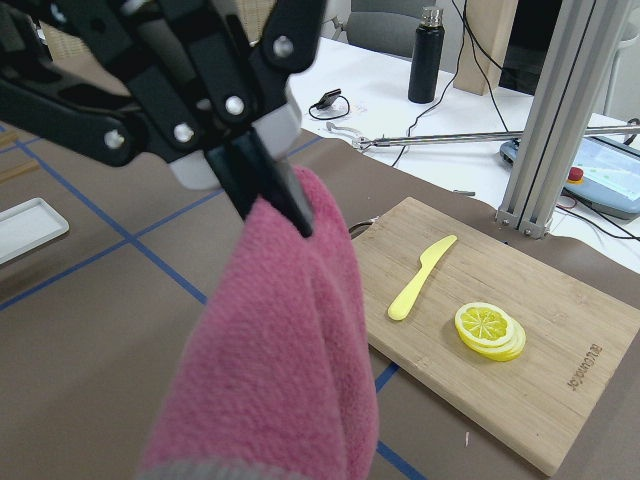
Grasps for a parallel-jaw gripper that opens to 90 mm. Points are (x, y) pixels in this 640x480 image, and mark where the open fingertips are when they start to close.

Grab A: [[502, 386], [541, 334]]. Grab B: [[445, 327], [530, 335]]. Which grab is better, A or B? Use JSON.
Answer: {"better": "B", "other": "slips"}

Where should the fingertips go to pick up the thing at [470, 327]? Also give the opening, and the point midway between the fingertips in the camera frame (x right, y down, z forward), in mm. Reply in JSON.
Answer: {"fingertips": [[446, 319], [530, 353]], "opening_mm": 90, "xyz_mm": [177, 104, 493]}

